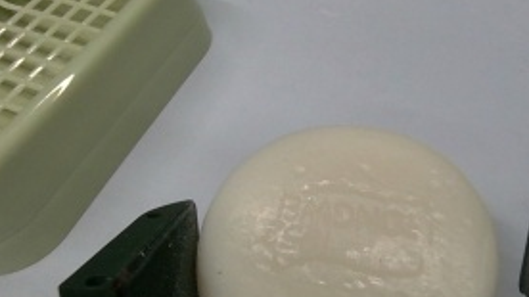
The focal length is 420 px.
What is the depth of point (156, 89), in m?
0.14
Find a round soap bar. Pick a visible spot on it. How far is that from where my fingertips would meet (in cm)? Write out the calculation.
Where the fingertips would meet: at (359, 242), depth ≈ 11.2 cm
Round soap bar: at (349, 251), depth ≈ 8.4 cm
Forward = object depth - fingertip depth = 8.4 - 11.2 = -2.8 cm
Right of the fingertips ≈ -0.4 cm
Down from the fingertips ≈ 0.0 cm
Distance = sqrt(forward^2 + right^2 + down^2) = sqrt((-2.8)^2 + (-0.4)^2 + 0.0^2) = 2.8 cm
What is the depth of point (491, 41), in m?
0.17
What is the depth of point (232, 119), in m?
0.15
